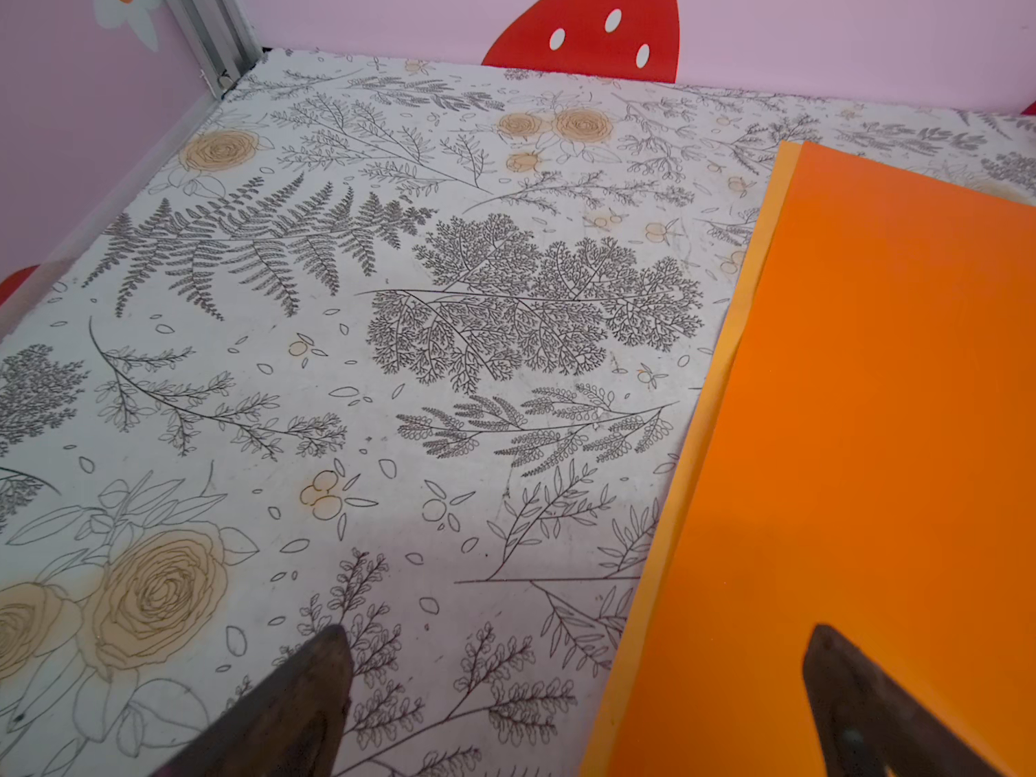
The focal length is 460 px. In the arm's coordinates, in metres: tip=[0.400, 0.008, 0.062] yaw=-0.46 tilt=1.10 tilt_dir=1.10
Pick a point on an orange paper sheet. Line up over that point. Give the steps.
Orange paper sheet: at (978, 486)
Spot straight below the gripper: (575, 678)
Gap right in the picture ≈ 0.148 m
Gap up in the picture ≈ 0.054 m
Picture right, in the arm's axes = (cos(yaw), sin(yaw)) = (cos(-0.46), sin(-0.46)) = (0.896, -0.444)
Picture up, in the arm's axes = (-sin(yaw), cos(yaw)) = (0.444, 0.896)
Move = gap right × picture right + gap up × picture up = 0.148 × (0.896, -0.444) + 0.054 × (0.444, 0.896) = (0.157, -0.017) m
New position = tip + move = (0.400, 0.008) + (0.157, -0.017) = (0.557, -0.009) m
Distance to move = √(0.157² + (-0.017)²) = 0.158 m
Lined up to begin with (within 0.02 m)? 0.158 ≥ 0.02, so no
